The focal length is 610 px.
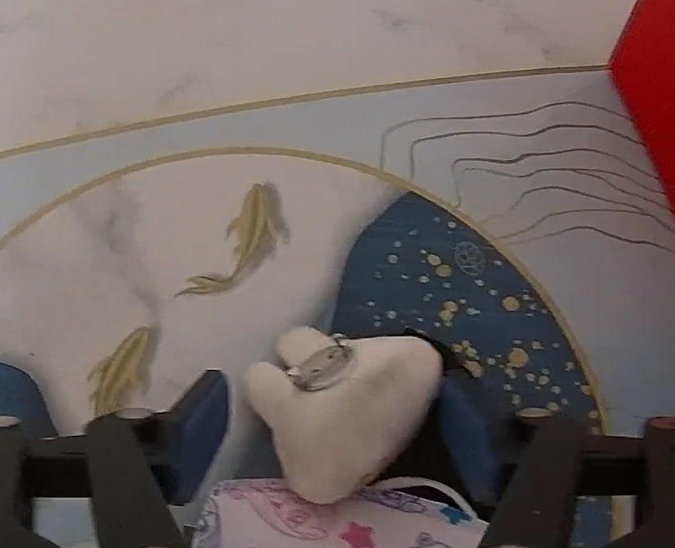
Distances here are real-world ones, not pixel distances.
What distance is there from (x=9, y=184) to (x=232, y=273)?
102 millimetres

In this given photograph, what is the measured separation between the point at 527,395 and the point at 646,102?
143 mm

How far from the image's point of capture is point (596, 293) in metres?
0.208

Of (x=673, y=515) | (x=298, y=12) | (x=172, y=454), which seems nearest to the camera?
(x=673, y=515)

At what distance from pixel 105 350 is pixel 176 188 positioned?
0.219 feet

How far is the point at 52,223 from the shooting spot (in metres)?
0.209

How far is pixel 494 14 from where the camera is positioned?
276 mm

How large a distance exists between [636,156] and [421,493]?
174mm

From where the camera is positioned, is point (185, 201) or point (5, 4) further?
point (5, 4)

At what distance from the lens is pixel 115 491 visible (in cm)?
7.6

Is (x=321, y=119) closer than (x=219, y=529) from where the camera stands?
No

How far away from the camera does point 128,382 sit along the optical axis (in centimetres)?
18.4

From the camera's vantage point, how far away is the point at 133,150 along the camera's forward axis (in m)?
0.226

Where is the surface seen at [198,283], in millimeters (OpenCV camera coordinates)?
(-47, 3, 202)

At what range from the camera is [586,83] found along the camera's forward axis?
0.257 meters

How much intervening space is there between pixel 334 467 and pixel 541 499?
2.76 inches

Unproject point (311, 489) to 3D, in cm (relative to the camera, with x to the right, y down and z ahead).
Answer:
(-0.6, 5.2, 14.0)

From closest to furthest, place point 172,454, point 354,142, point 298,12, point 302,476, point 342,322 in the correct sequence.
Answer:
point 172,454, point 302,476, point 342,322, point 354,142, point 298,12

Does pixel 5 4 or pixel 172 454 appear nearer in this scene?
pixel 172 454

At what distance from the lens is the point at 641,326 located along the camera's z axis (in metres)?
0.202

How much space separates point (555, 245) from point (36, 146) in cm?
20.9

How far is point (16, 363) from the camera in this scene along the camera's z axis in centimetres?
18.4

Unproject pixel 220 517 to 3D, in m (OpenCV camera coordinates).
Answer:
(-0.029, 0.061, 0.142)
